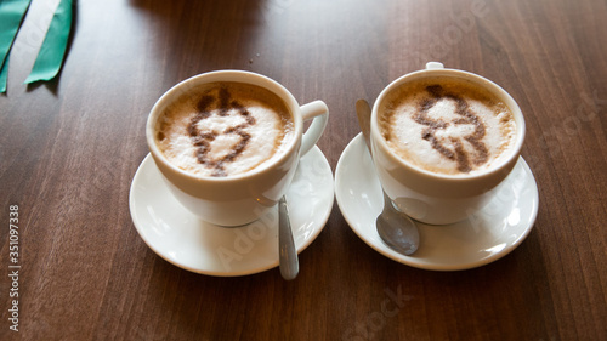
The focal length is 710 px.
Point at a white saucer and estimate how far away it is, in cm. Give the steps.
Position in the image: (228, 242)
Edges: (139, 232), (330, 210)
Apparent size = sqrt((330 - 139)**2 + (232 - 210)**2) = 192 px
Real size ~ 13.6 cm
Depth = focal length * real size / apparent size = 710 * 13.6 / 192 = 50.3 cm
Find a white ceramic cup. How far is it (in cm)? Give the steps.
Position in the image: (253, 182)
Edges: (175, 194), (325, 107)
Apparent size = sqrt((325 - 175)**2 + (194 - 107)**2) = 173 px
Real size ~ 11.6 cm
Depth = focal length * real size / apparent size = 710 * 11.6 / 173 = 47.6 cm
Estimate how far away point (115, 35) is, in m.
0.669
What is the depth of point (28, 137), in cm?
57.4
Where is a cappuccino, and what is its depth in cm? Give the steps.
Position in the image: (447, 125)
Edges: (378, 113), (515, 137)
Apparent size = sqrt((515 - 378)**2 + (137 - 113)**2) = 139 px
Real size ~ 10.0 cm
Depth = focal length * real size / apparent size = 710 * 10.0 / 139 = 51.1 cm
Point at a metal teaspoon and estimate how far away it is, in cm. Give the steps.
Position in the image: (390, 215)
Edges: (358, 100), (406, 255)
Apparent size = sqrt((406 - 358)**2 + (255 - 100)**2) = 162 px
Real size ~ 11.5 cm
Depth = focal length * real size / apparent size = 710 * 11.5 / 162 = 50.4 cm
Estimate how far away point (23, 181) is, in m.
0.543
